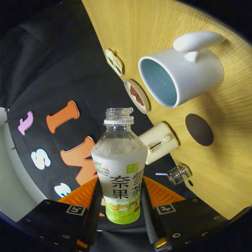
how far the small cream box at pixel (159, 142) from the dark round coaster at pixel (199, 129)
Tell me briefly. I'd say 16.8 centimeters.
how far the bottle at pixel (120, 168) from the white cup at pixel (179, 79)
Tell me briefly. I'd say 10.3 centimeters.
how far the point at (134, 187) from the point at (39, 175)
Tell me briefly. I'd say 115.3 centimeters.
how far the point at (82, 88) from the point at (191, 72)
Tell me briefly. I'd say 82.6 centimeters.
